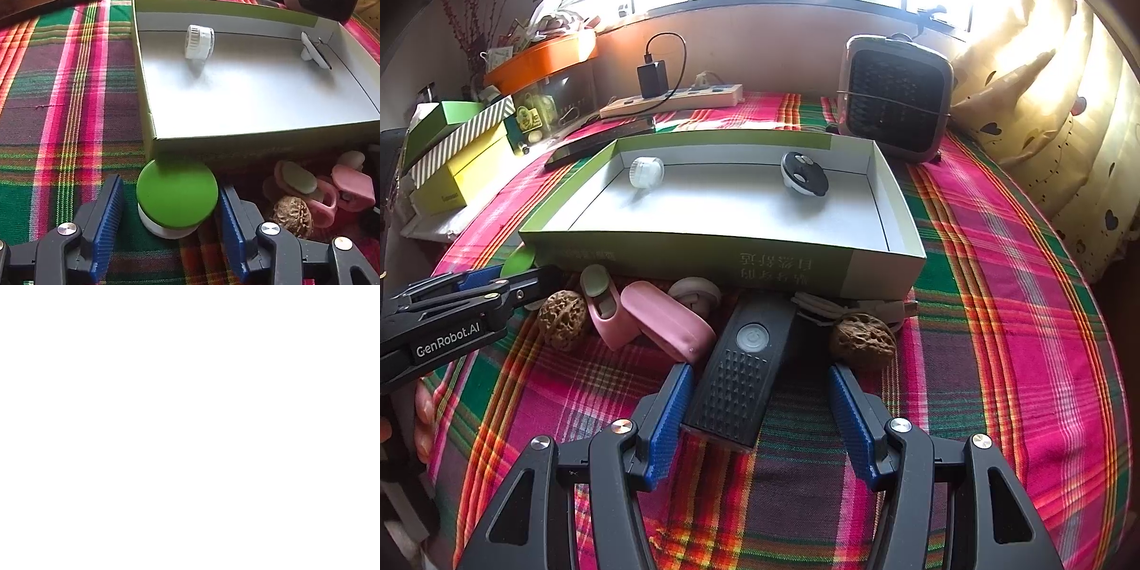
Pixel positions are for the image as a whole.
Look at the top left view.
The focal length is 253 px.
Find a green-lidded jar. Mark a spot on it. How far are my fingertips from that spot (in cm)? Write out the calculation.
Where the fingertips would meet: at (166, 181), depth ≈ 13.1 cm
Green-lidded jar: at (176, 198), depth ≈ 9.6 cm
Ahead = object depth - fingertip depth = 9.6 - 13.1 = -3.5 cm
Right of the fingertips ≈ 0.4 cm
Down from the fingertips ≈ -0.2 cm
Total distance = √(ahead² + right² + down²) = √((-3.5)² + 0.4² + (-0.2)²) = 3.5 cm
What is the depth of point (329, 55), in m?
0.25
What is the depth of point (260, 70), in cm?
20.4
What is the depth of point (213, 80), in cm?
18.7
